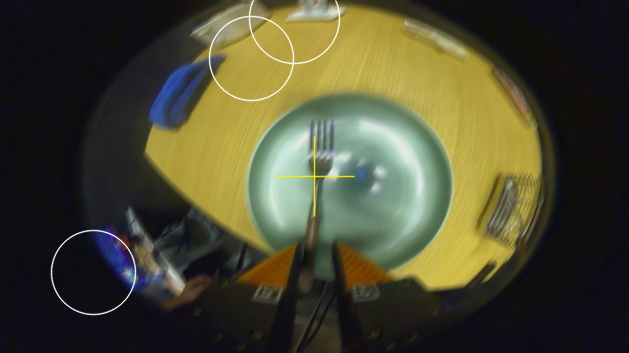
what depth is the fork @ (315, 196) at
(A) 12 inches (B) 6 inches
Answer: B
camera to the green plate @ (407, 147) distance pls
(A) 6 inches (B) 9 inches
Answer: A
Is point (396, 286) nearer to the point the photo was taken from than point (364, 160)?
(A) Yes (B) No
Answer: A
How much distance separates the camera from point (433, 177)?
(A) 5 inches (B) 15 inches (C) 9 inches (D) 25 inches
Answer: A
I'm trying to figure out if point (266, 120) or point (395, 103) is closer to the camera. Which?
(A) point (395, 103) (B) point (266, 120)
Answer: A
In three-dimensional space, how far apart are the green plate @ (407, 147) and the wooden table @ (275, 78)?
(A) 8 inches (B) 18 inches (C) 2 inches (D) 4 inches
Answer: A
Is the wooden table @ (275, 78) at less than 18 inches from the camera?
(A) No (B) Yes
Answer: B
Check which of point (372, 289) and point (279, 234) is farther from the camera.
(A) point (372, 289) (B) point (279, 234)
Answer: B
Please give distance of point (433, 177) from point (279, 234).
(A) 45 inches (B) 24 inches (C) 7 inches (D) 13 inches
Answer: C
